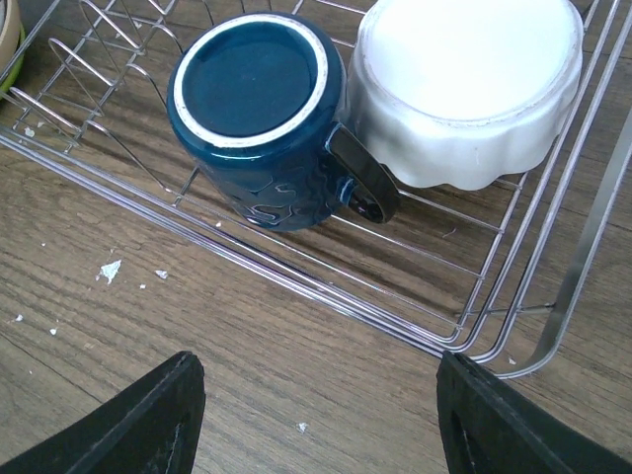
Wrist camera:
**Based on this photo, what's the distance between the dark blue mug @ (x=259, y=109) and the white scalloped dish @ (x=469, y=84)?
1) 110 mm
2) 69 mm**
1

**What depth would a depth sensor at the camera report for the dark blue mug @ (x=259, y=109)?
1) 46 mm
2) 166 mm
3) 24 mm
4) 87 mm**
2

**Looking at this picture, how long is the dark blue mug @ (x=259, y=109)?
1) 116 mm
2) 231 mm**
1

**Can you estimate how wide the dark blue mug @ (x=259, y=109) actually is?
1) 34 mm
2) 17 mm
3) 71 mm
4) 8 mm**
3

